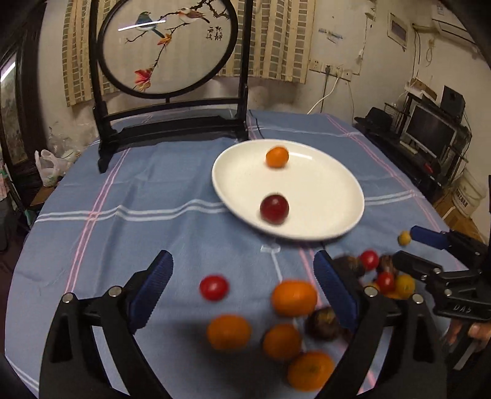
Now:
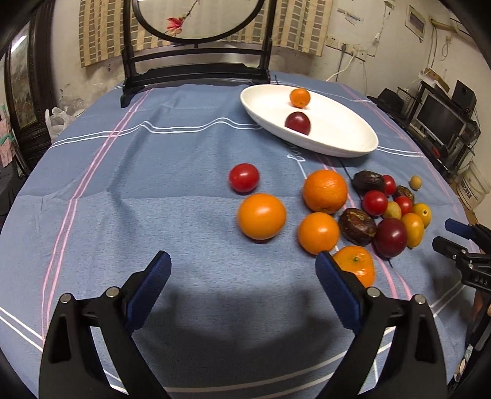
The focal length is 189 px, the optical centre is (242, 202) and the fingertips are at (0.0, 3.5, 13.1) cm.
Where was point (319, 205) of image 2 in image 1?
[286, 314]
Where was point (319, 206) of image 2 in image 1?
[287, 315]
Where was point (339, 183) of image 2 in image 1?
[307, 292]
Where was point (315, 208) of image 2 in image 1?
[283, 315]
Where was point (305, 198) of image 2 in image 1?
[274, 305]
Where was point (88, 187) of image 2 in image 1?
[77, 282]
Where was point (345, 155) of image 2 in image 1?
[325, 237]
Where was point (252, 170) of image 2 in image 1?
[221, 281]
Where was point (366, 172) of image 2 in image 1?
[344, 261]
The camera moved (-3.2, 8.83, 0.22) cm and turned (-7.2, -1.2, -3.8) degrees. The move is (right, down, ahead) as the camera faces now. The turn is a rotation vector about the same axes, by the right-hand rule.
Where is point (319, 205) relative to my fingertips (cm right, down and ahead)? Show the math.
Match in image 1: (286, 314)
Lens distortion: too large to triangulate
Estimated depth ≈ 16.3 cm
Right of the camera ≈ 7.0 cm
Down from the camera ≈ 0.3 cm
From the fingertips = (right, down, depth) - fingertips = (7.0, 0.3, 16.3) - (0.0, 3.5, 13.1) = (7.0, -3.2, 3.2) cm
Between the fingers? no
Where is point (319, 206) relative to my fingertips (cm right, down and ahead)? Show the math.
Match in image 1: (287, 315)
Lens distortion: too large to triangulate
Estimated depth ≈ 16.4 cm
Right of the camera ≈ 7.1 cm
Down from the camera ≈ 0.4 cm
From the fingertips = (right, down, depth) - fingertips = (7.1, 0.4, 16.4) - (0.0, 3.5, 13.1) = (7.1, -3.1, 3.3) cm
Between the fingers? no
